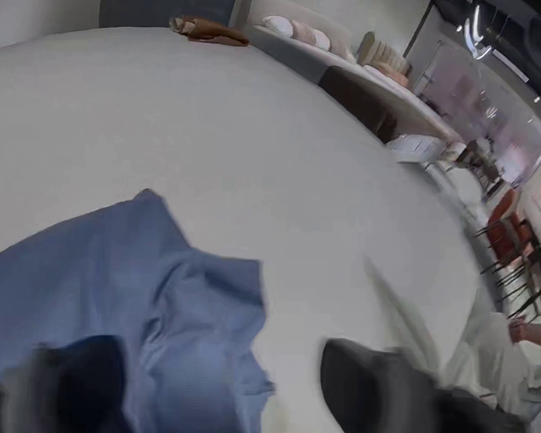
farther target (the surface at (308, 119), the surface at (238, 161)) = surface at (308, 119)
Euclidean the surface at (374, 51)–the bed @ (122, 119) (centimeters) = 477
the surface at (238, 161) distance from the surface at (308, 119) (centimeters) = 28
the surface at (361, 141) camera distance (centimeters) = 57
